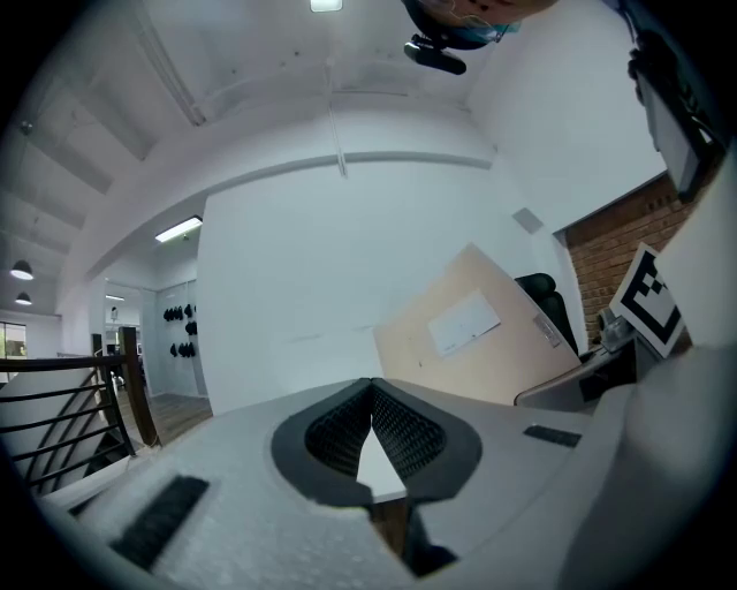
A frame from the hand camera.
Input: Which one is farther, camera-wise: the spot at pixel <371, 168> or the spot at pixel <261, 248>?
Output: The spot at pixel <371, 168>
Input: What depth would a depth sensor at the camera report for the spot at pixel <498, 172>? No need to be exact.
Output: ~44 inches
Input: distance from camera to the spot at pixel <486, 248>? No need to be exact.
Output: ~39 inches
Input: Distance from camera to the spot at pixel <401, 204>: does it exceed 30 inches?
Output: Yes
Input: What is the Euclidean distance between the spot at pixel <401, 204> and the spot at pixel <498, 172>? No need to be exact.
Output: ~41 inches
